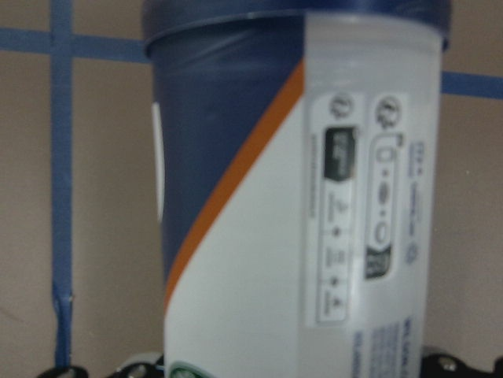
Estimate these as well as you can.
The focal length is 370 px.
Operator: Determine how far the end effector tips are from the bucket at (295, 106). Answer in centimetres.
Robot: 11.7
